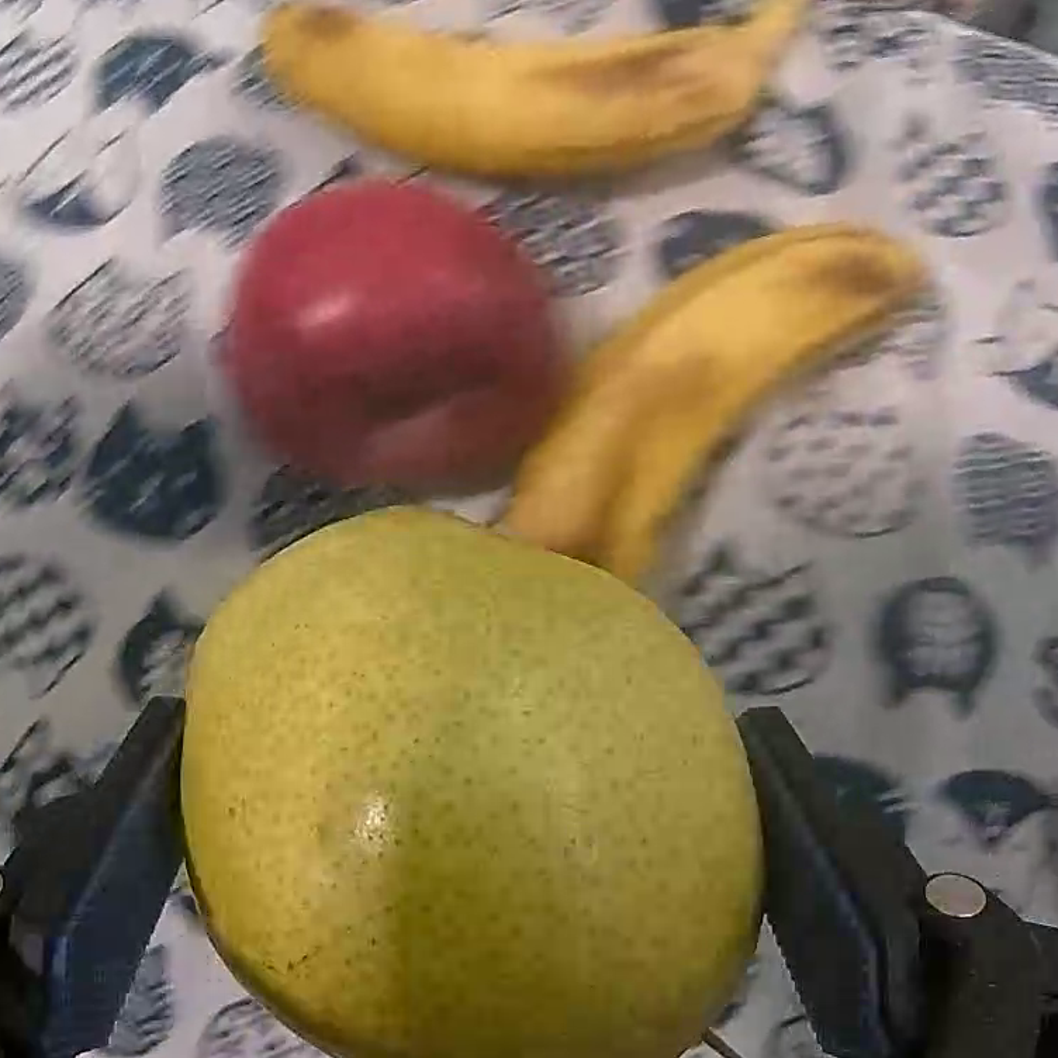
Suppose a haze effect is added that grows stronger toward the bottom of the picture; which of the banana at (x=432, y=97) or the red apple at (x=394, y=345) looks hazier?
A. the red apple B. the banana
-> A
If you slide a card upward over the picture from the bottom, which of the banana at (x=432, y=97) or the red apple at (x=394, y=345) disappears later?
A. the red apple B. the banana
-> B
